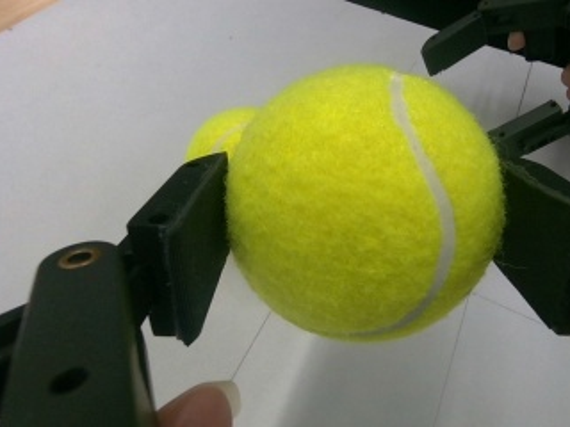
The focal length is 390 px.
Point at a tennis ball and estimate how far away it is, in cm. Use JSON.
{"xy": [366, 191], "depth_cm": 7.8}
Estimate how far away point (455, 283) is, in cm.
8.7
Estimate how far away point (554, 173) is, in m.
0.092
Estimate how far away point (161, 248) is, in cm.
7.5
